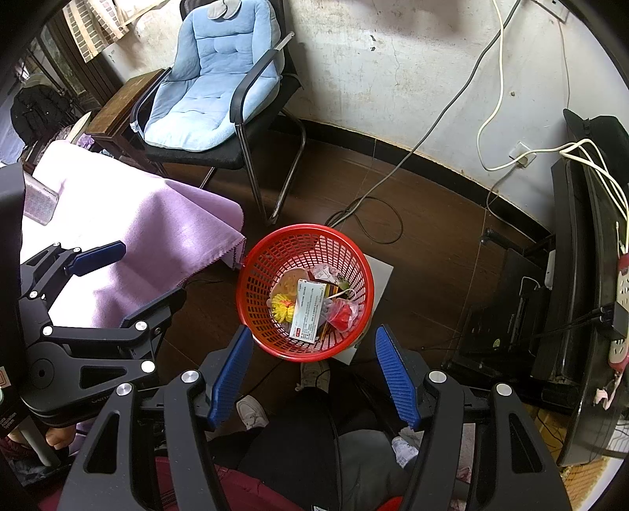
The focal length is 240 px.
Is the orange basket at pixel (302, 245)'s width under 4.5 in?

No.

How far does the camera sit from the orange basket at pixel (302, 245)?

42.9 cm.

